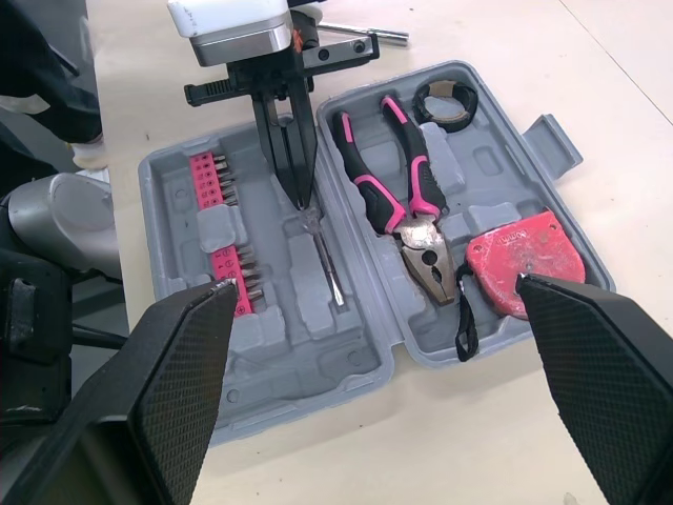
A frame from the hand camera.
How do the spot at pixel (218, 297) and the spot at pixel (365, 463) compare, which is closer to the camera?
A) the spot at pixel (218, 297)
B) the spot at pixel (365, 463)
A
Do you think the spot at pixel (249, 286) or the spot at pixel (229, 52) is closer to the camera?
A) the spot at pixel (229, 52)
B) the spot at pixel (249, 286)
A
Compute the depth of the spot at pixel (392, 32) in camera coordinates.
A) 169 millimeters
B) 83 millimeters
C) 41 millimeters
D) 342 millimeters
D
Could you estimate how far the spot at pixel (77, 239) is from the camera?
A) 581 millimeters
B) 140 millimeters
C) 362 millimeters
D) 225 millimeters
C
